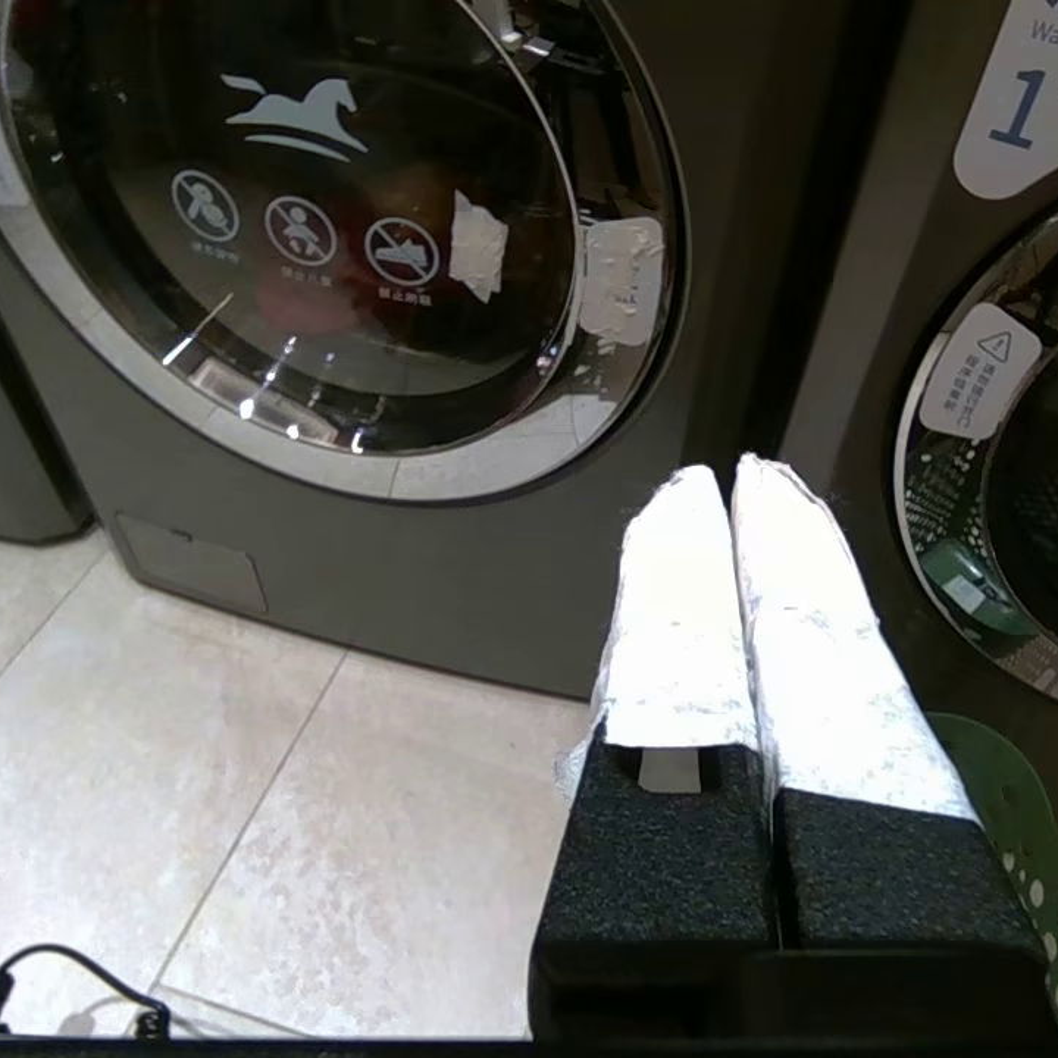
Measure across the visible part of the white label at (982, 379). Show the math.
True span ≈ 5.6 cm
Edge pixels: (939, 353), (1013, 397)
Span in the image = sqrt((1013 - 939)^2 + (397 - 353)^2) = 86 px
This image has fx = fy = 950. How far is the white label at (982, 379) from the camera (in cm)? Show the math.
Depth = focal length * true span / span in the image = 950 * 5.6 / 86 = 61.9 cm
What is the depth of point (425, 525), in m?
0.89
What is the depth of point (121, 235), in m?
0.73
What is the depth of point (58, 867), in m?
0.91
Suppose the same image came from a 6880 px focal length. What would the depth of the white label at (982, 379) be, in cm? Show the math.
Depth = focal length * true span / span in the image = 6880 * 5.6 / 86 = 448.0 cm
